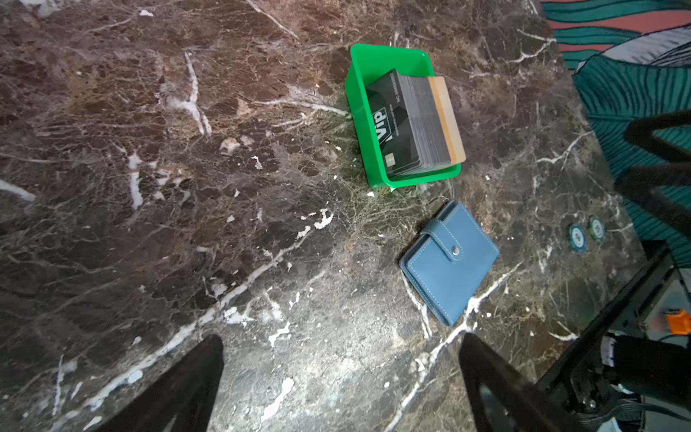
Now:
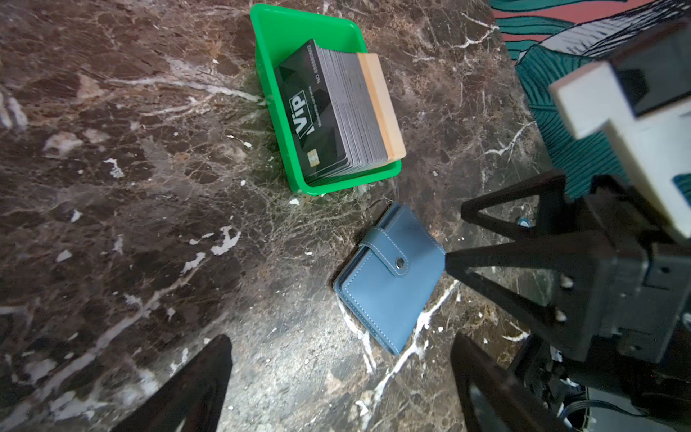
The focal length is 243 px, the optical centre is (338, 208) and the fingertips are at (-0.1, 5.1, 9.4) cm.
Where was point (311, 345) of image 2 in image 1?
[382, 307]
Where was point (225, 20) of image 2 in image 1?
[323, 54]
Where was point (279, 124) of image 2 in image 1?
[368, 133]
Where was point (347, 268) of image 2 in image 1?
[411, 250]
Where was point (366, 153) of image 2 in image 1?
[433, 157]
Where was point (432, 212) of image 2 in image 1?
[484, 212]
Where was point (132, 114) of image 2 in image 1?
[267, 125]
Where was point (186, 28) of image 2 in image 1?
[299, 62]
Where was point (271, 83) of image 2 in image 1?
[365, 103]
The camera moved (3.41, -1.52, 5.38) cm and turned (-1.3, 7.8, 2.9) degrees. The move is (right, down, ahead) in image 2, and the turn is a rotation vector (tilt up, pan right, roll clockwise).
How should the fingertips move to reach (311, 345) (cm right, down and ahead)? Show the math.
Match in image 1: (382, 307)
Lens distortion: small
Without the rotation = (382, 307) rotated by (1.3, -7.8, -2.9) degrees = (353, 298)
Disparity in y = 298 - 345 = -47 px
Pixels from centre = 298 - 208 = 90 px
Depth = (focal length * move down - pixels from centre * move ahead) / disparity = (243 * (-1.52) - 90 * 5.38) / (-47) = (-369.36 - 484.2) / (-47) = -853.56 / (-47) = 18.2 cm
Right of the camera ~ -2.0 cm
Down from the camera ~ 9.7 cm
From the fingertips = (right, down, depth) - fingertips = (-2.0, 9.7, 18.2) - (-0.1, 5.1, 9.4) = (-1.9, 4.6, 8.8) cm
Between the fingers? no
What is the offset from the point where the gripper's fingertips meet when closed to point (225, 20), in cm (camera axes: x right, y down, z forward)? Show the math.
Match in image 1: (323, 54)
Lens distortion: small
Without the rotation = (323, 54) rotated by (1.3, -7.8, -2.9) degrees = (281, 45)
Disparity in x = 281 - 225 = 56 px
Pixels from centre = 281 - 338 = -57 px
Depth = (focal length * move right - pixels from centre * move ahead) / disparity = (243 * 3.41 - (-57) * 5.38) / 56 = (828.63 - (-306.66)) / 56 = 1135.29 / 56 = 20.3 cm
Right of the camera ~ -9.5 cm
Down from the camera ~ -14.7 cm
From the fingertips = (right, down, depth) - fingertips = (-9.5, -14.7, 20.3) - (-0.1, 5.1, 9.4) = (-9.4, -19.8, 10.9) cm
Between the fingers? no
